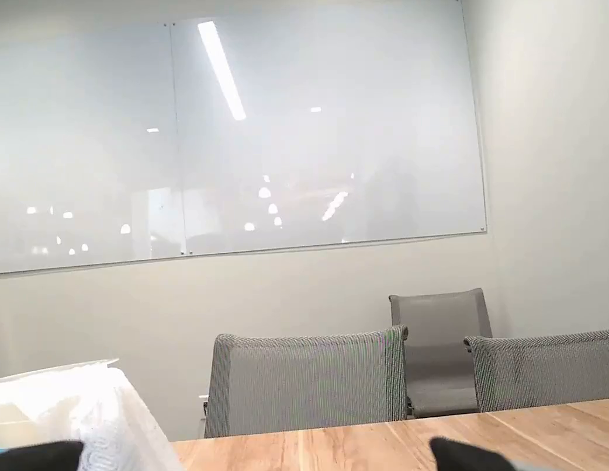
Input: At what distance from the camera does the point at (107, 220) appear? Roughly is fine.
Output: Roughly 282 centimetres
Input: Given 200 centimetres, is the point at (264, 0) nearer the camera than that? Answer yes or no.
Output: No
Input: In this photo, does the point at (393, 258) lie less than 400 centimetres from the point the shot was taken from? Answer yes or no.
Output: Yes
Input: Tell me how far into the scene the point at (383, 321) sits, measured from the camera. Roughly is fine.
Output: Roughly 276 centimetres
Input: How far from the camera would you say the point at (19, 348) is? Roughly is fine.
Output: Roughly 274 centimetres
